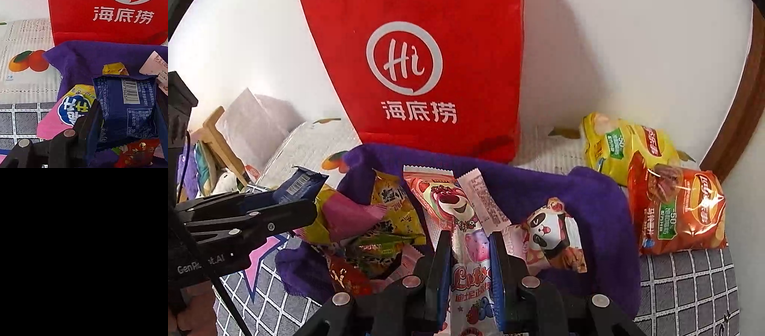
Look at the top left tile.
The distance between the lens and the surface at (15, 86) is 0.252m.
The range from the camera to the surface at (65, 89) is 0.214m.
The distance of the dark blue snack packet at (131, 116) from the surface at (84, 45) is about 0.172m.
